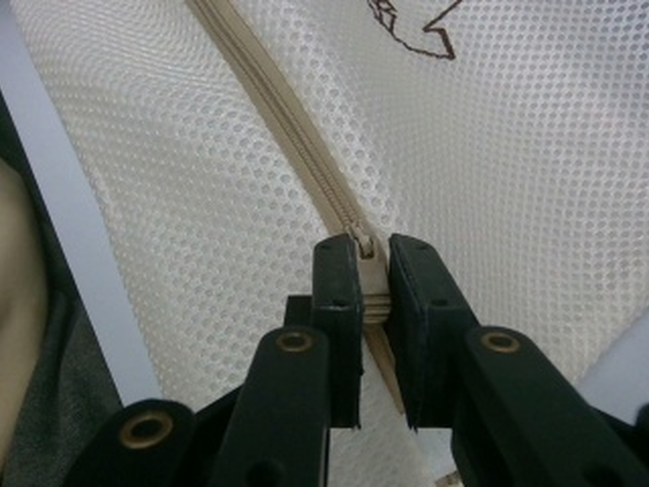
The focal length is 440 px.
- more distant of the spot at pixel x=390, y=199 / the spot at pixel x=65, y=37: spot at pixel x=65, y=37
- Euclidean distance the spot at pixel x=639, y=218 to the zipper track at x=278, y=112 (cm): 12.6
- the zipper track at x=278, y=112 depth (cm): 11.7
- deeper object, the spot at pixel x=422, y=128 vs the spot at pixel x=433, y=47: spot at pixel x=433, y=47
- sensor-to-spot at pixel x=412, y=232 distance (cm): 11.1
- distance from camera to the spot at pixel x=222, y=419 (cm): 6.2
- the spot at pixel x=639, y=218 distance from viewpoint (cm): 14.8
